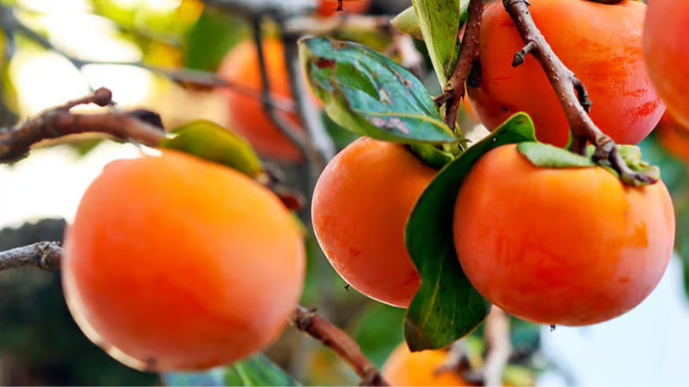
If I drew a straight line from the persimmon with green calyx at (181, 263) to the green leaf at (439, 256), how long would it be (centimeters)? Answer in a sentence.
As the crow flies, the persimmon with green calyx at (181, 263) to the green leaf at (439, 256) is 11.5 centimeters.
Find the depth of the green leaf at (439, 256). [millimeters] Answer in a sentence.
The green leaf at (439, 256) appears at a camera distance of 509 millimeters.
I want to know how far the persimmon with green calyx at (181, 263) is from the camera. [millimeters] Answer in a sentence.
The persimmon with green calyx at (181, 263) has a depth from the camera of 421 millimeters.
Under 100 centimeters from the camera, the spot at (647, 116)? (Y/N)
Y.
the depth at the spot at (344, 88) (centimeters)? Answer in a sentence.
The spot at (344, 88) has a depth from the camera of 49.3 centimeters.
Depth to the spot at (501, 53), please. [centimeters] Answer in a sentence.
Looking through the camera, the spot at (501, 53) is about 53.8 centimeters away.
